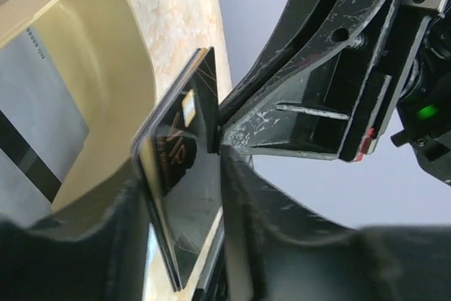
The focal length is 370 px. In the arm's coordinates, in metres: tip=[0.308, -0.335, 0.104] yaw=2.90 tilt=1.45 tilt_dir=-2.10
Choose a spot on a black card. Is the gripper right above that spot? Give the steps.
Black card: pixel (176, 158)
Going straight down, the gripper lands at: (31, 166)
Error right in the picture ≈ -0.024 m (as if seen from straight overhead; perspective puts the point's pixel right of the landing spot)
Error up in the picture ≈ -0.009 m (as if seen from straight overhead; perspective puts the point's pixel above the landing spot)
Picture right, in the arm's axes = (cos(yaw), sin(yaw)) = (cos(2.90), sin(2.90)) = (-0.971, 0.239)
Picture up, in the arm's axes = (-sin(yaw), cos(yaw)) = (-0.239, -0.971)
Move = error right × picture right + error up × picture up = -0.024 × (-0.971, 0.239) + (-0.009) × (-0.239, -0.971) = (0.025, 0.003) m
New position = tip + move = (0.308, -0.335) + (0.025, 0.003) = (0.333, -0.332) m
Length of the move = √(0.025² + 0.003²) = 0.025 m
Lined up (within 0.02 m)? 0.025 ≥ 0.02, so no
